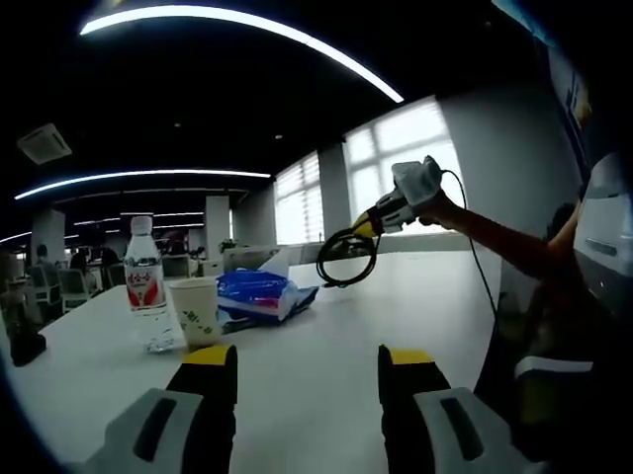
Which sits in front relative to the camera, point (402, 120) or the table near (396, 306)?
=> The table near (396, 306).
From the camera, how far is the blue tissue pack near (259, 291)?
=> 33.1 cm from the camera.
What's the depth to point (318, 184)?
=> Roughly 390.0 cm.
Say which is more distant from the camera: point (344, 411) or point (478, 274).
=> Point (478, 274) is the farther one.
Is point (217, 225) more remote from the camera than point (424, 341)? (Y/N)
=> Y
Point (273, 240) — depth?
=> The camera is 504.9 cm from point (273, 240).
